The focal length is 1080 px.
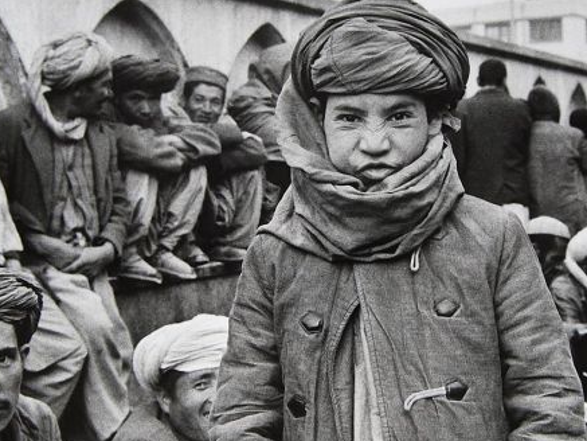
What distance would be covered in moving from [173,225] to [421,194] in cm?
414

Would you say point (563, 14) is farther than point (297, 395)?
Yes

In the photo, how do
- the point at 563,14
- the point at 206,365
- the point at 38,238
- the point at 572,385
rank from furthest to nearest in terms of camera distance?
the point at 563,14
the point at 38,238
the point at 206,365
the point at 572,385

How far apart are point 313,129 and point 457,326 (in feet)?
1.37

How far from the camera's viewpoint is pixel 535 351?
5.50ft

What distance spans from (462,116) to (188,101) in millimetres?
2299

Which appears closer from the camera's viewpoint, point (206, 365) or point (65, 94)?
point (206, 365)

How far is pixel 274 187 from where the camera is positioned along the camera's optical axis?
21.8ft

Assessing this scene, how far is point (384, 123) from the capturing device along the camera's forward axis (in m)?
1.77

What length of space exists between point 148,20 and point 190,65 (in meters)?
0.43

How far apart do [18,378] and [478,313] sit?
1310 millimetres

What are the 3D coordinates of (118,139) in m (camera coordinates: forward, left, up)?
(5.33, 0.86, 0.40)

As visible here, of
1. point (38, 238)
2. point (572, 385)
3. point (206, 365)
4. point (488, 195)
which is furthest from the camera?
point (488, 195)

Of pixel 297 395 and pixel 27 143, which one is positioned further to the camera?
pixel 27 143

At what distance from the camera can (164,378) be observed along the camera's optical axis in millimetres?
3431

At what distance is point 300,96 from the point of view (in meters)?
1.86

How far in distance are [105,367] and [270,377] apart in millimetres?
3009

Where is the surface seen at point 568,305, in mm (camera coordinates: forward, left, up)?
(6311, -1624, -503)

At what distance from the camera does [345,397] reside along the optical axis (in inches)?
67.6

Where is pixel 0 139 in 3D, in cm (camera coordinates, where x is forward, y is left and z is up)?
(470, 127, 35)

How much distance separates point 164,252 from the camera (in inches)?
224

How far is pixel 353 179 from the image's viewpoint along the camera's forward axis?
67.7 inches

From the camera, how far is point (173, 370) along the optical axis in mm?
3387
